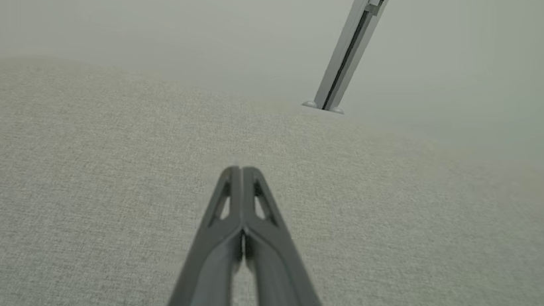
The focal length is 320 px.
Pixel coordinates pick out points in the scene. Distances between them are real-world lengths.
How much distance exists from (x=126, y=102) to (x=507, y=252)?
16.53 inches

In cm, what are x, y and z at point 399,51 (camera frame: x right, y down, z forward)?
(29.8, -23.9, 78.5)

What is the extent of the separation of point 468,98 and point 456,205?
619 mm

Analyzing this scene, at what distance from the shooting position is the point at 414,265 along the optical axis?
26.9 cm

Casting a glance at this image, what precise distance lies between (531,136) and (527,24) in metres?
0.331

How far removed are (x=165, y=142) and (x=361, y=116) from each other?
0.672m

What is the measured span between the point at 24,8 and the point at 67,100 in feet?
1.804

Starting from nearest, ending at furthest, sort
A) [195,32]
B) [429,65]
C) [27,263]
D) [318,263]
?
[27,263], [318,263], [195,32], [429,65]

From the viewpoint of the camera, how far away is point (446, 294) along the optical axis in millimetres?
255

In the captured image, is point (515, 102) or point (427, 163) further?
point (515, 102)

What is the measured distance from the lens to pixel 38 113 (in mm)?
301

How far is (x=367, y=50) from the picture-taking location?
78.1 cm

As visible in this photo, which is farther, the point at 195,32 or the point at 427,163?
the point at 195,32

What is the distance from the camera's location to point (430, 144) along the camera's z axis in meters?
0.498

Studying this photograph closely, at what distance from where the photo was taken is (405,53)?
0.787m

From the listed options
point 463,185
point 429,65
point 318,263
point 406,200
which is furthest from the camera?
point 429,65

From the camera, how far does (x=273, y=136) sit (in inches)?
14.88

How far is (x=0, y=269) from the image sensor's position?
0.176 metres

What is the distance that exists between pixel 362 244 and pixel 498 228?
0.177m

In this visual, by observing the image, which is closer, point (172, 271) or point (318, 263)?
point (172, 271)

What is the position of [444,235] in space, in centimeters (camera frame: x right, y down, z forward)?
(16.0, 7.7, 31.1)

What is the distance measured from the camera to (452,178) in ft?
1.348

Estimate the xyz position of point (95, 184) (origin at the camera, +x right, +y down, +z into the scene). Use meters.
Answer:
(-0.139, 0.025, 0.245)
